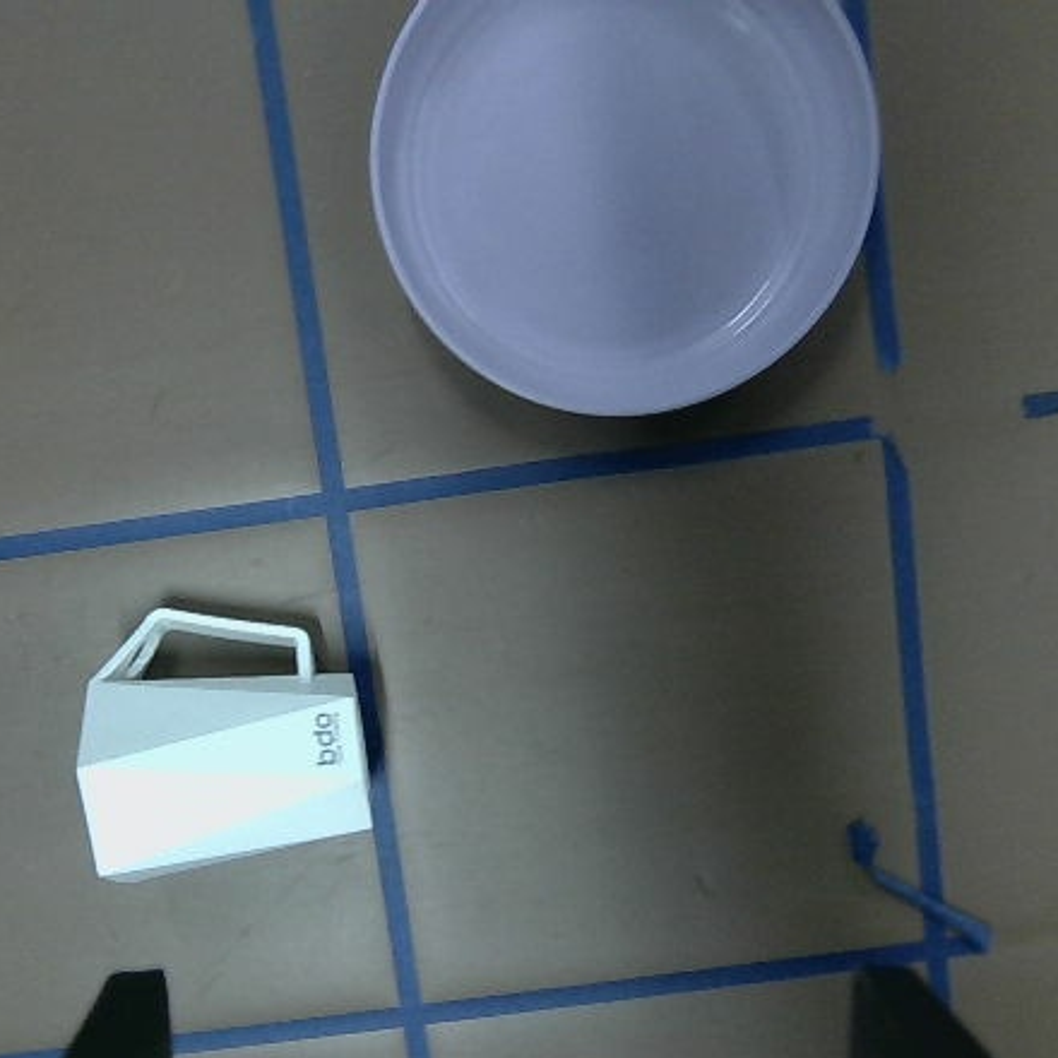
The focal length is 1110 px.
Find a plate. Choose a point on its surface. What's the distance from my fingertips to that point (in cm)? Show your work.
Where the fingertips would meet: pixel (515, 980), depth ≈ 16.0 cm
Plate: pixel (623, 191), depth ≈ 45.7 cm
Ahead = object depth − fingertip depth = 45.7 − 16.0 = 29.7 cm
Right of the fingertips ≈ 6.6 cm
Down from the fingertips ≈ -21.6 cm
Total distance = √(ahead² + right² + down²) = √(29.7² + 6.6² + (-21.6)²) = 37.3 cm
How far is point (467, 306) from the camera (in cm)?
45.8
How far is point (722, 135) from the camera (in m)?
0.45
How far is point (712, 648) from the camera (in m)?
0.49
